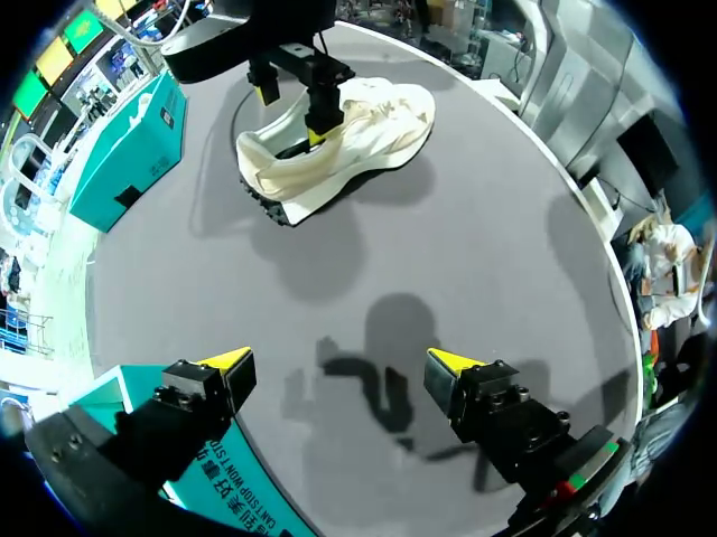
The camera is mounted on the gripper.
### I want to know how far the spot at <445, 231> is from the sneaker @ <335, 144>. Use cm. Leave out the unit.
15.8

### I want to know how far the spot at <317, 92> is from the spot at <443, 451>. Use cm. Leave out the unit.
37.8

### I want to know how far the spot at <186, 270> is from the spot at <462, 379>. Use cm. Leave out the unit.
35.2

